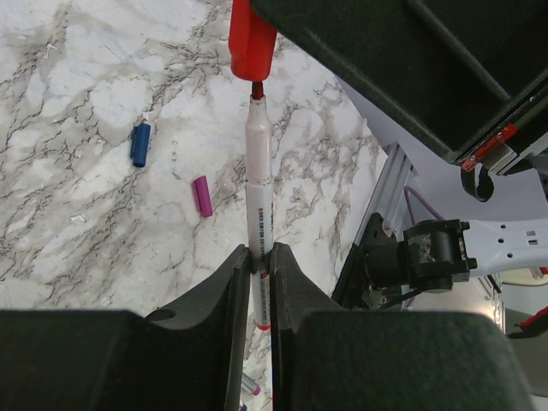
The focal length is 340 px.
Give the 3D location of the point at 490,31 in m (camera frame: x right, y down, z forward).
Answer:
(0.060, -0.051, 0.094)

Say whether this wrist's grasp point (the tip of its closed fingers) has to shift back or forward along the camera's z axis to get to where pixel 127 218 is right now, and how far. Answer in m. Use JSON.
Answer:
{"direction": "forward", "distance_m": 0.141}

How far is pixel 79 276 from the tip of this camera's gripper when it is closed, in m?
0.181

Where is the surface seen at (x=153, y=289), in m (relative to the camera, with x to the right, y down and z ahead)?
(-0.107, 0.069, 0.290)

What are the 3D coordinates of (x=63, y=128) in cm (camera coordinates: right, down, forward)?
(-17.5, -6.7, 27.3)

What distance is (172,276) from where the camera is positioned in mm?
305

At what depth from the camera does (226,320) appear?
0.250 ft

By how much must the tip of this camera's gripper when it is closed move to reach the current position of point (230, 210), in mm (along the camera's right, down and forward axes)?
(-44, -18, 220)

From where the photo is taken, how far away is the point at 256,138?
104mm

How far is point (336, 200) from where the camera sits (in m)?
0.509

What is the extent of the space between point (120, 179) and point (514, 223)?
42.4 centimetres

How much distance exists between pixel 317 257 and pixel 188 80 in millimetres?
267

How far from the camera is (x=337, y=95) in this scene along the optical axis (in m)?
0.595

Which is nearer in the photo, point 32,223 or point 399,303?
point 32,223

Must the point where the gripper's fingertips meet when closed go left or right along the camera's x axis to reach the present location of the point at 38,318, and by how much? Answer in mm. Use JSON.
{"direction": "left", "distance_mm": 17}

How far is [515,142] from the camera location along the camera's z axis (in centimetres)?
10.9

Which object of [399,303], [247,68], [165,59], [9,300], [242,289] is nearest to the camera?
[247,68]

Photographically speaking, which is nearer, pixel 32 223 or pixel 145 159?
pixel 32 223

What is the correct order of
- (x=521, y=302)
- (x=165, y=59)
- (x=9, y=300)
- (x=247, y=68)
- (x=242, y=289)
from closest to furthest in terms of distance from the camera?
(x=247, y=68)
(x=242, y=289)
(x=9, y=300)
(x=165, y=59)
(x=521, y=302)

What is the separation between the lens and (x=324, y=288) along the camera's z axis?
1.442 feet

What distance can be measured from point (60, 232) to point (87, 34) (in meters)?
0.188

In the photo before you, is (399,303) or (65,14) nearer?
(65,14)

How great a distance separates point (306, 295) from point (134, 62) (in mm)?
335

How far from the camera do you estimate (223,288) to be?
9.3cm

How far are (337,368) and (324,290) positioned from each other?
1.387ft

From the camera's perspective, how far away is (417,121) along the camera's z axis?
0.100 metres

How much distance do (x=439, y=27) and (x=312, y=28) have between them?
35mm
